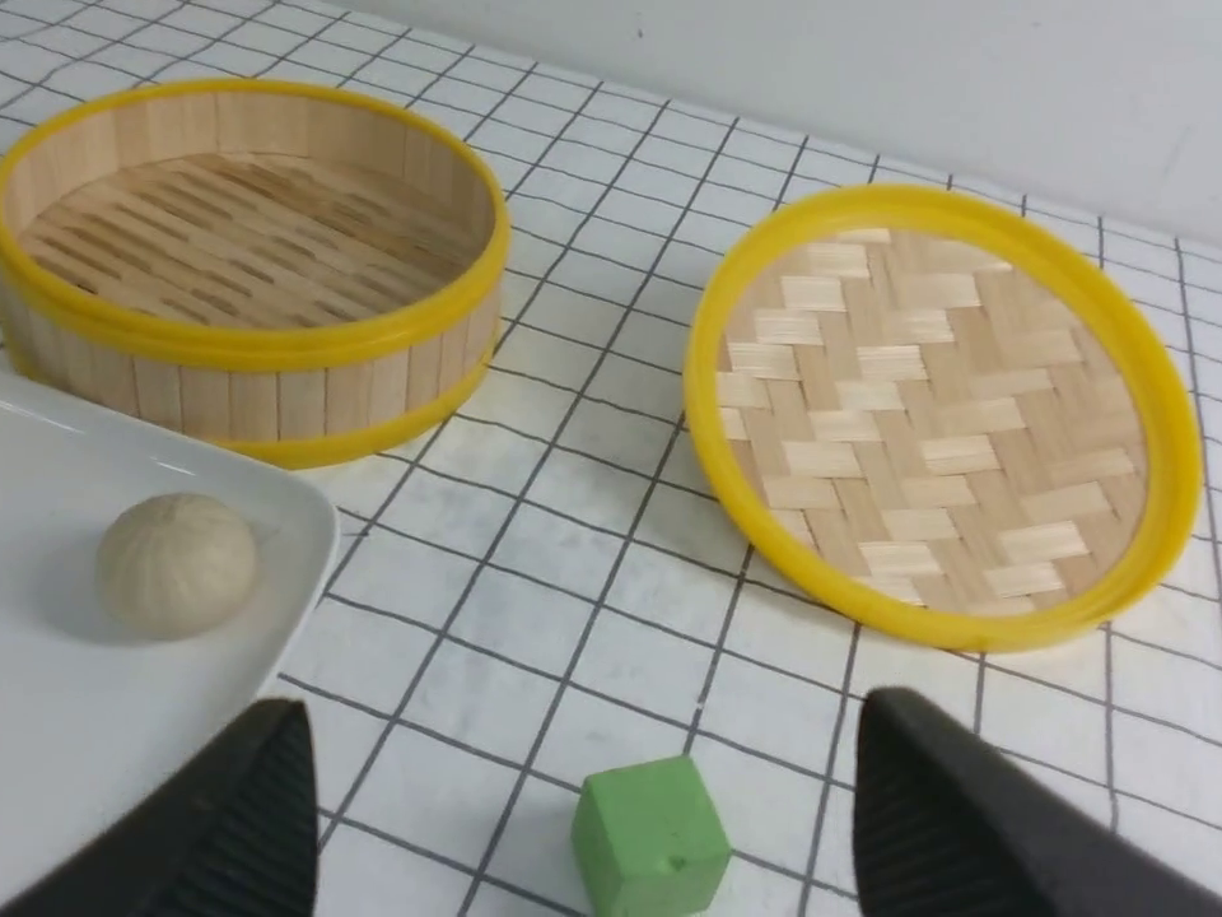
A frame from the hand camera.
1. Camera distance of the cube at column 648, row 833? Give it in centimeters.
The z-distance from the camera to the cube at column 648, row 833 is 33.3 centimeters.
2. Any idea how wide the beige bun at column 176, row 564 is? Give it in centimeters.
The estimated width of the beige bun at column 176, row 564 is 5.2 centimeters.
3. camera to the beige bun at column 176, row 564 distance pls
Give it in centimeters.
From the viewpoint of this photo, the beige bun at column 176, row 564 is 38.1 centimeters away.
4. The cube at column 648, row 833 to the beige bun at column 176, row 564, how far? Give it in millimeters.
The beige bun at column 176, row 564 lies at a distance from the cube at column 648, row 833 of about 175 millimeters.
